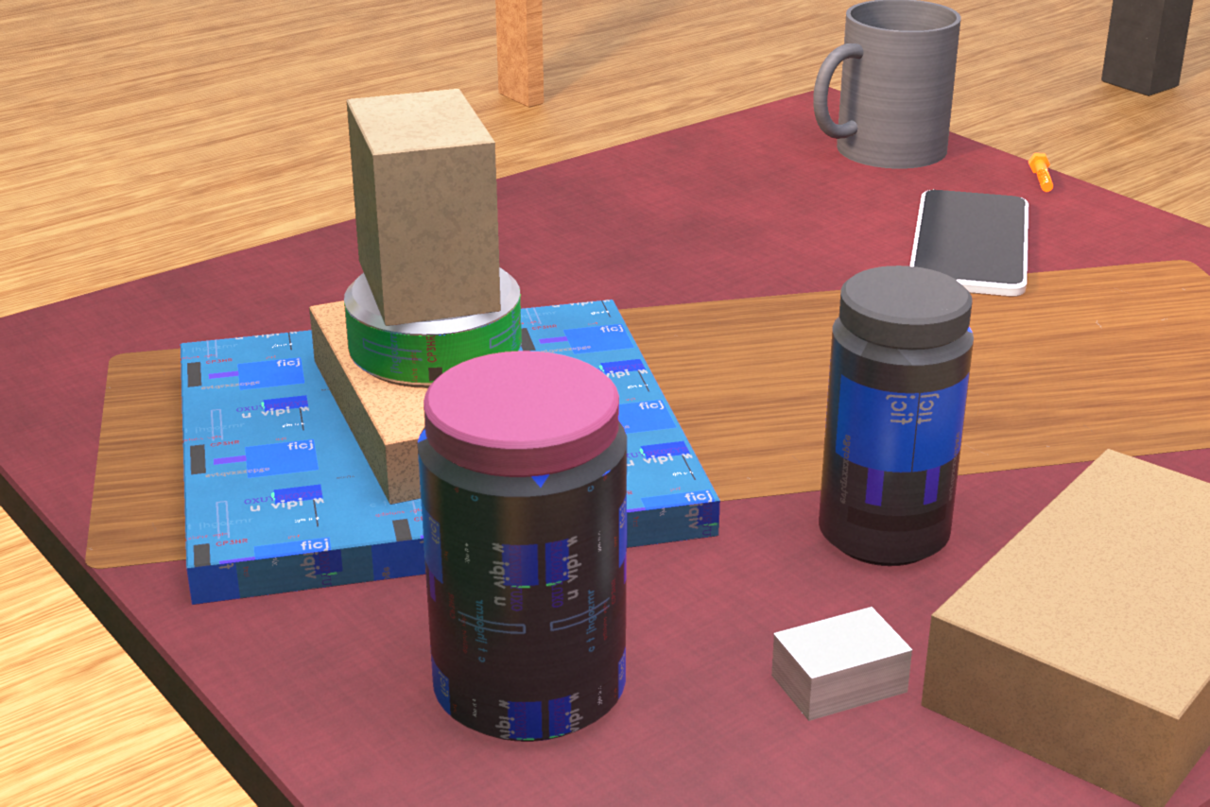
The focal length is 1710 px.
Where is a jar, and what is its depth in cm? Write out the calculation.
Pixel: (525, 543)
Edges: (522, 351), (522, 741)
Apparent span = 741 - 351 = 390 px
True span ≈ 15.1 cm
Distance = focal length · true span / apparent span = 1710 · 15.1 / 390 = 66.2 cm
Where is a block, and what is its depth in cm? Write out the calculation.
Pixel: (840, 663)
Edges: (777, 681), (905, 644)
Apparent span = √((905 - 777)² + (681 - 644)²) = 133 px
True span ≈ 5.4 cm
Distance = focal length · true span / apparent span = 1710 · 5.4 / 133 = 69.4 cm
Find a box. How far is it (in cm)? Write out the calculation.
Pixel: (425, 205)
Edges: (418, 92), (436, 318)
Apparent span = √((436 - 418)² + (318 - 92)²) = 227 px
True span ≈ 10.9 cm
Distance = focal length · true span / apparent span = 1710 · 10.9 / 227 = 82.1 cm
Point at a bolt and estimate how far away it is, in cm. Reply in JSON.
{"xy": [1042, 170], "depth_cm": 117.0}
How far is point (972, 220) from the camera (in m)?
1.098
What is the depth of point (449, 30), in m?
3.624
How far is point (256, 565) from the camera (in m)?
0.746
